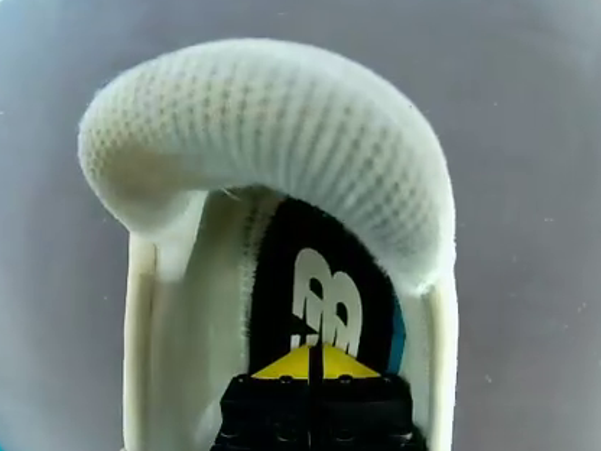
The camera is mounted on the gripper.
**Question:** Work out how far point x=526, y=97 is from point x=572, y=242. Give it in mm. A rough figure will do. Just the number.
**Answer:** 93

**Question:** Work out how far point x=478, y=123 is from point x=136, y=26. Give it in mm. A rough figure will do. Just the number.
**Answer:** 229

**Question:** Work out how far point x=473, y=13 is from point x=556, y=208. Give it in mm. A rough figure will do. Just the number.
**Answer:** 138

**Question:** Depth reading at point x=556, y=208 in mm? A rough figure will do. Just the number.
**Answer:** 132

